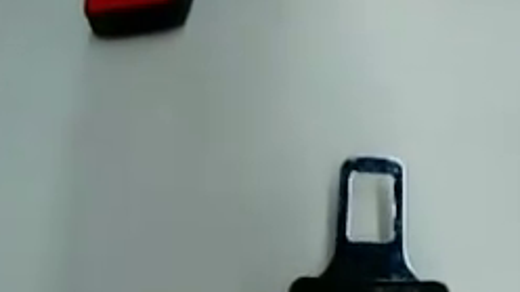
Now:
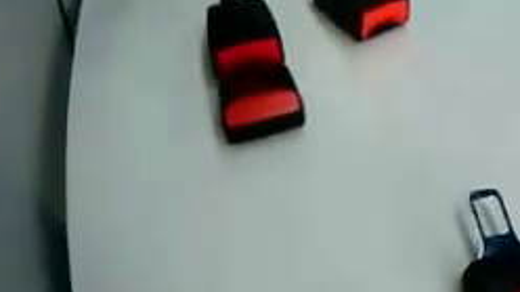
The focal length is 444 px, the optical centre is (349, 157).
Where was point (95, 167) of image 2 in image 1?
out of view
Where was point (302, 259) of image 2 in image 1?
[99, 197]
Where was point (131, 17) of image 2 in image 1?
out of view
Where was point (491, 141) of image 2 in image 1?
[441, 98]
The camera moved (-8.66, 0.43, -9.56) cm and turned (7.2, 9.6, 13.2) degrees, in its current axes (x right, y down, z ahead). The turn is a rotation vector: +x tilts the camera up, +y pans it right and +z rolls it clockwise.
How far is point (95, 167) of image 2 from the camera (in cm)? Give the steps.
In image 1: out of view, so can't triangulate
Depth ≈ 25.2 cm
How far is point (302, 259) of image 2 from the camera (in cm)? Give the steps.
In image 1: (99, 197)
Lens distortion: too large to triangulate
Depth ≈ 22.4 cm
